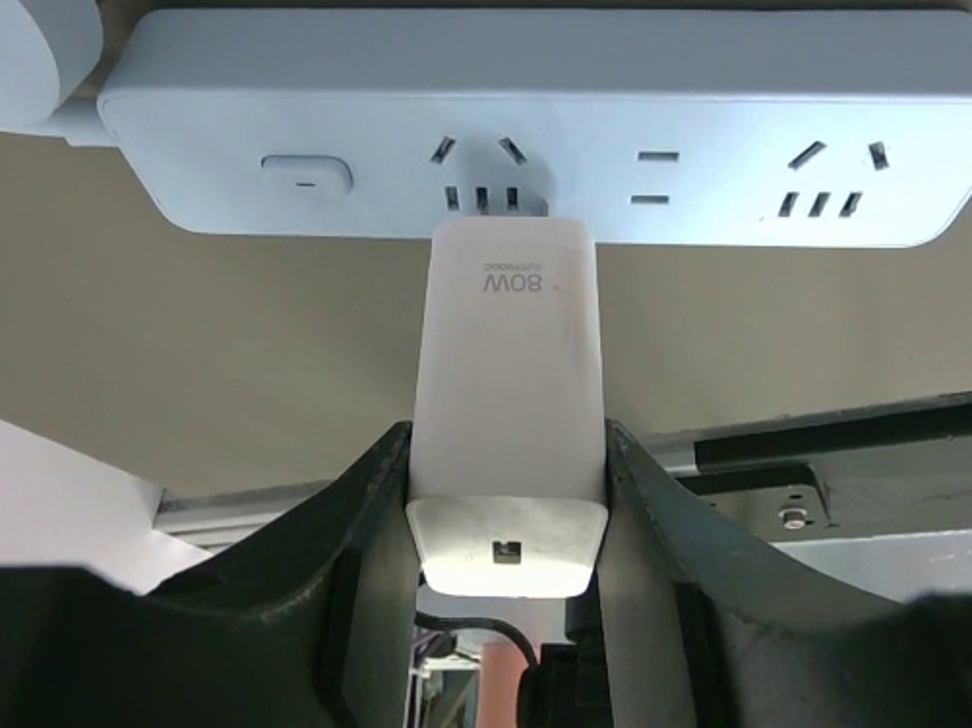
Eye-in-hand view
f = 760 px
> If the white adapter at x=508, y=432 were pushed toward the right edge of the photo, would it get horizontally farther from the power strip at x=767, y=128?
No.
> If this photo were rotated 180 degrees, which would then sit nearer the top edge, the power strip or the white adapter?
The white adapter.
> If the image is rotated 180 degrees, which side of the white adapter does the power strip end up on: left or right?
Left.
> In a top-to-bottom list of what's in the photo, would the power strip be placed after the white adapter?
No.
